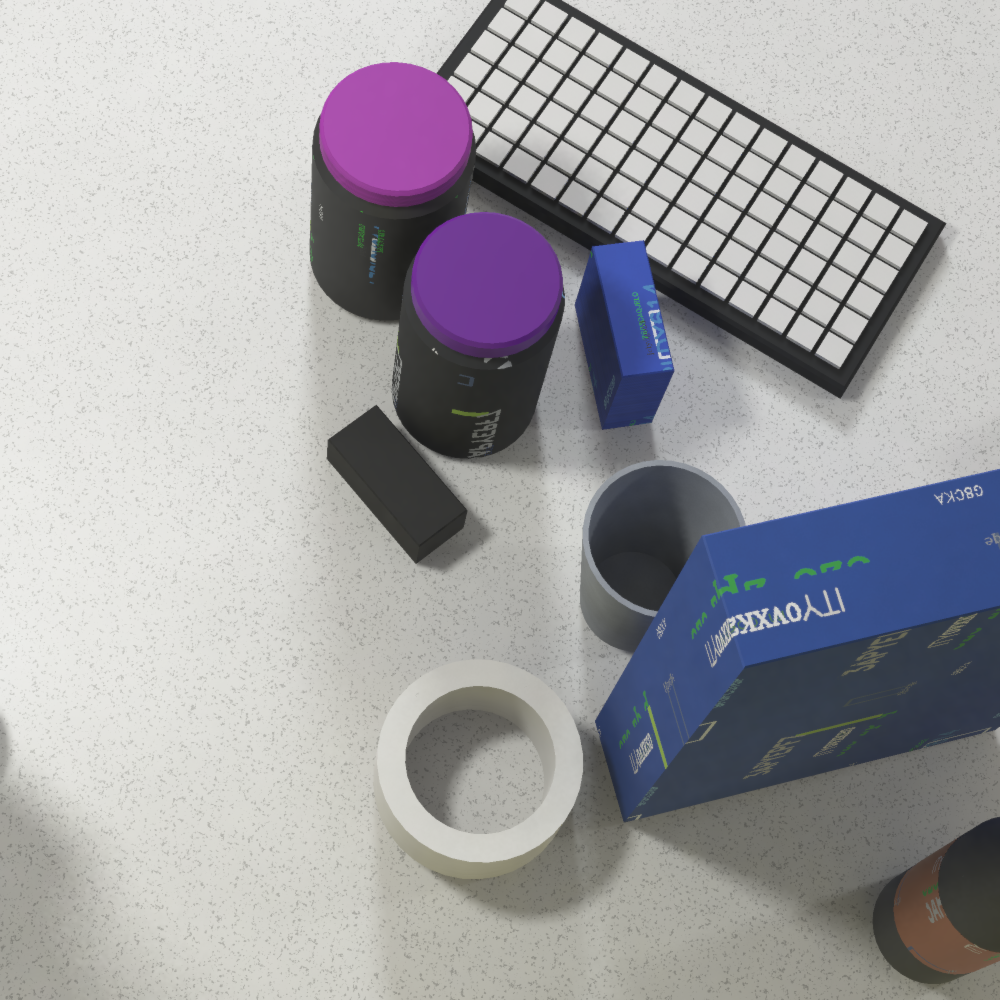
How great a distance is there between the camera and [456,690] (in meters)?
1.048

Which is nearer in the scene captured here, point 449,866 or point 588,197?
point 449,866

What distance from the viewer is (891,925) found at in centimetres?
104.1

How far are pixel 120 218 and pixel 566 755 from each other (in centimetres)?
40.5

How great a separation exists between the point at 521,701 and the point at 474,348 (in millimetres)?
184

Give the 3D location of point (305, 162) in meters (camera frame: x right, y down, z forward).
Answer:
(-0.113, -0.196, 1.196)

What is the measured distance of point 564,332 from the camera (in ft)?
3.853

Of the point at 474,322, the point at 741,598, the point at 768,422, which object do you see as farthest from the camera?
the point at 768,422

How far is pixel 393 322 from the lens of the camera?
1.166 m

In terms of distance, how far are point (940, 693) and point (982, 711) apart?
0.092 meters

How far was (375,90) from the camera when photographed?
1048 mm

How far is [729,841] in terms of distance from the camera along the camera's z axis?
1.081m

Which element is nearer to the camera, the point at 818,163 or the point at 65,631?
the point at 65,631

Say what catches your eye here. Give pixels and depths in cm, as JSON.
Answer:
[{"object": "box", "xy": [813, 648], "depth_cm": 80.3}]

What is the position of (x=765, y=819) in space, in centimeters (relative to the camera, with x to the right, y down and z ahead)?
(14.0, 16.9, 108.7)

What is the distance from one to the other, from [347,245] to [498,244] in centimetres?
10.2

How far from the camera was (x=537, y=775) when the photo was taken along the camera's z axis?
42.66 inches

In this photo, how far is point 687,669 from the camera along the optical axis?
2.895ft
